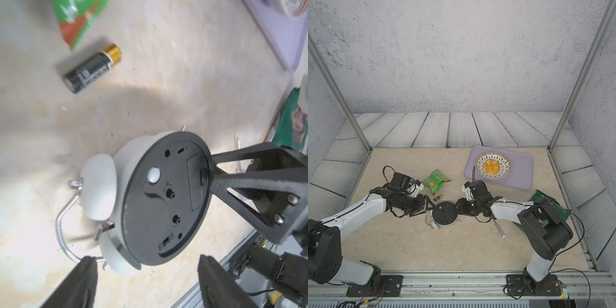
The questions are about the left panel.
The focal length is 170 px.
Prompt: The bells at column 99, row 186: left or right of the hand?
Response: left

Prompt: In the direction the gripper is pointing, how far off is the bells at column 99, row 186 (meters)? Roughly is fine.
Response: 0.03 meters

